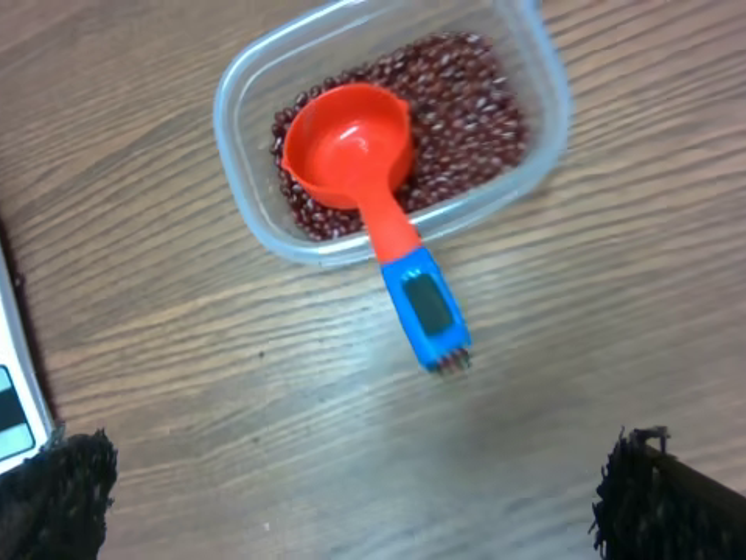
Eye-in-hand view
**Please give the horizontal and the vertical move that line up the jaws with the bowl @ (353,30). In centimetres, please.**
left by 0.7 centimetres; up by 7.9 centimetres

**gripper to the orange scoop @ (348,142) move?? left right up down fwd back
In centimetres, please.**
left by 1.0 centimetres; up by 2.4 centimetres; forward by 20.9 centimetres

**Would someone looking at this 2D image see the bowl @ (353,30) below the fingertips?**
no

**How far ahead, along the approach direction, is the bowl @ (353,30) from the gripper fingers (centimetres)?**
20.7 centimetres

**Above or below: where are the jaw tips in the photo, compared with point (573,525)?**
above

